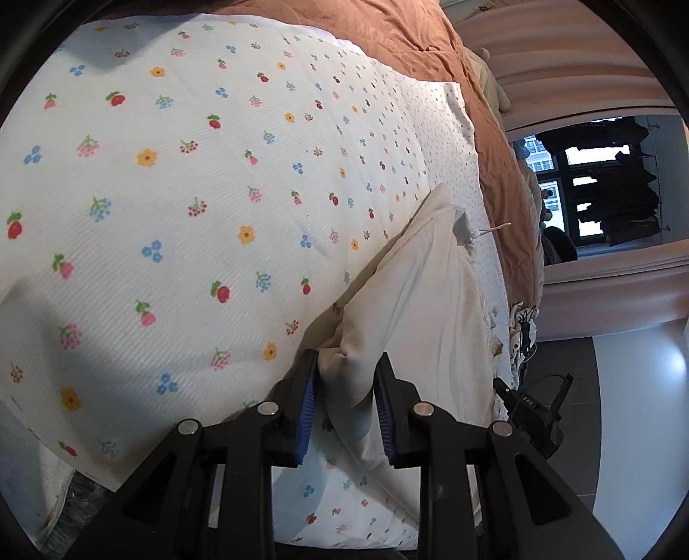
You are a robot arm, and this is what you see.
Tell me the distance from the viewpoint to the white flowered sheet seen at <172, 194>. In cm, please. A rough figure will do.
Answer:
The white flowered sheet seen at <172, 194> sits about 7 cm away.
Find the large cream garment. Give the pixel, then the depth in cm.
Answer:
<422, 293>, 21 cm
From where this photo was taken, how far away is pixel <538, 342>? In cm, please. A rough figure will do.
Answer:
It's about 183 cm away.
